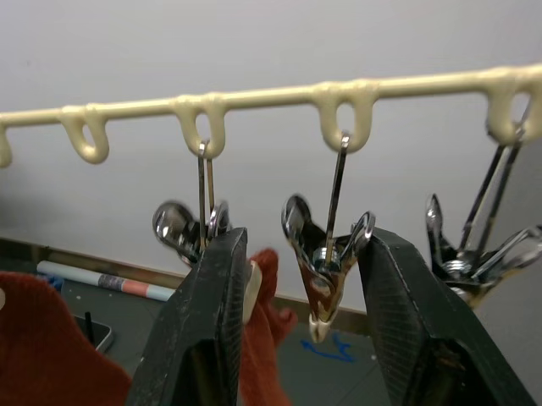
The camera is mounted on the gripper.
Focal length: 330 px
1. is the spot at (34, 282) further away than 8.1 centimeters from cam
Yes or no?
yes
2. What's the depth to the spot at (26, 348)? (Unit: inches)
about 5.4 inches
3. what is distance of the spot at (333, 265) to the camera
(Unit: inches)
about 3.9 inches
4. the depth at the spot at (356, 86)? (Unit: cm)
about 9.7 centimeters
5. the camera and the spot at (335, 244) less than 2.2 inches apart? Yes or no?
no
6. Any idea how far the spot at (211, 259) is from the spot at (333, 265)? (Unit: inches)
about 1.5 inches
